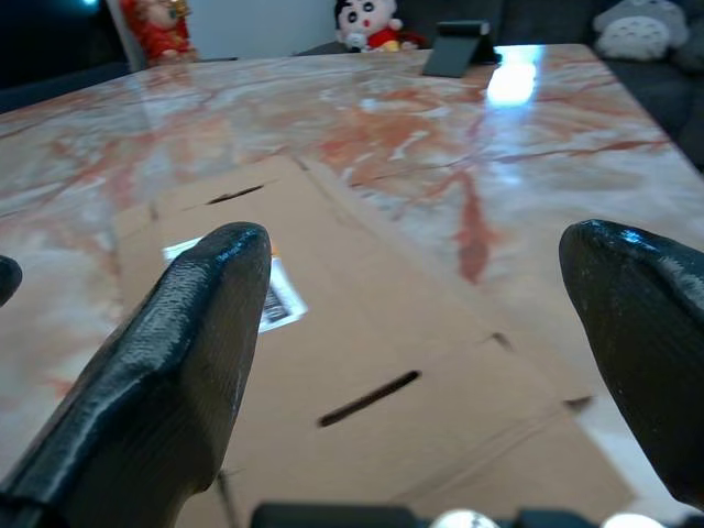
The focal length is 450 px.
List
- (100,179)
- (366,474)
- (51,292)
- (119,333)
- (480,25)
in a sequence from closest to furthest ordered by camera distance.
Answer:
(119,333), (366,474), (51,292), (100,179), (480,25)

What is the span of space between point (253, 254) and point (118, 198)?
0.312 m

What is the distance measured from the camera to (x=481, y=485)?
0.127 metres

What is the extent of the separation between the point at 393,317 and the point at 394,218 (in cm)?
10.5

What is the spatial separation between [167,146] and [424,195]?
0.288m

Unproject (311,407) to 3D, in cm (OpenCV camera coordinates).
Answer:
(-1.3, 5.1, 15.3)

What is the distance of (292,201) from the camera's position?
11.18 inches

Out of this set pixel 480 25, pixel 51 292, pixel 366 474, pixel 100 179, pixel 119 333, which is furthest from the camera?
pixel 480 25

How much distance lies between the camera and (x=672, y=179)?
0.971ft

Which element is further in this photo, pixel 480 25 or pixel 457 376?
pixel 480 25

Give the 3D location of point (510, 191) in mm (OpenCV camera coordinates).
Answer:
(108, -44, 299)

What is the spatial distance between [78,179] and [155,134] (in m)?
0.118

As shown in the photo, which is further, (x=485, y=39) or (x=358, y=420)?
(x=485, y=39)

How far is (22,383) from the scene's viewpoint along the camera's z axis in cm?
19.1

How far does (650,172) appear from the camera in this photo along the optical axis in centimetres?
30.8

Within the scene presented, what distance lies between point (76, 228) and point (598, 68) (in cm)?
61.0

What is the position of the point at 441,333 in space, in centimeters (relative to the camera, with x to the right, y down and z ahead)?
(3.7, 3.0, 17.8)

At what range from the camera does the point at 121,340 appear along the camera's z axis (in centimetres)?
6.0

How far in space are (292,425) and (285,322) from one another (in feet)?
0.169

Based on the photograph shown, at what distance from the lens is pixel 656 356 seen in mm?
70

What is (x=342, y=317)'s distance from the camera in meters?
0.191

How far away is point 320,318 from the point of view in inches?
7.52
